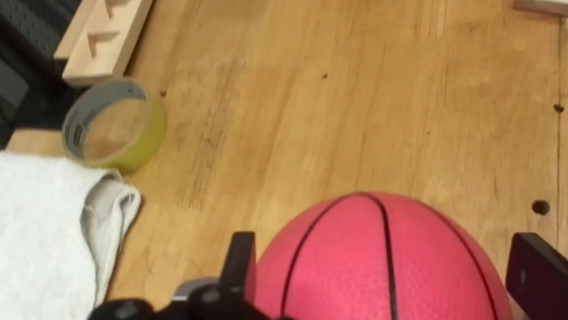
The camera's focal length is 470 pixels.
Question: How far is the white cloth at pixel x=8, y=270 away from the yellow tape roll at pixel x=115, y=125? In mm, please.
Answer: The distance is about 138 millimetres.

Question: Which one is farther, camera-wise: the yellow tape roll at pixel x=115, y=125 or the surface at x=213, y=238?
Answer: the yellow tape roll at pixel x=115, y=125

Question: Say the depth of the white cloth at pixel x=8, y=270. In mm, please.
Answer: Its depth is about 357 millimetres.

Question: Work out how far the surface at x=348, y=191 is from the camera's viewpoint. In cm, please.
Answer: Close to 31.1 centimetres.

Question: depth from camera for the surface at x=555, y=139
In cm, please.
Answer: The depth is 28.6 centimetres.

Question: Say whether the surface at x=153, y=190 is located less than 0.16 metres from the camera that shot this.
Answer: Nope

